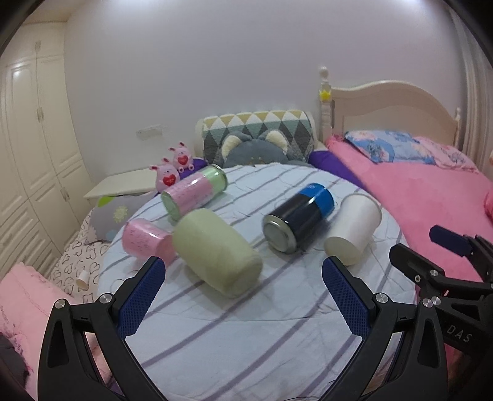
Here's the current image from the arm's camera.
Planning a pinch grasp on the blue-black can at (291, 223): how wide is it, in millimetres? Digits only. 58
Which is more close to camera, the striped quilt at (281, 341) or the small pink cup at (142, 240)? striped quilt
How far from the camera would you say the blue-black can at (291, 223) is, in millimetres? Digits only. 241
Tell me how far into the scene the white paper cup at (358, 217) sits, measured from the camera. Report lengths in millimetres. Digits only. 213
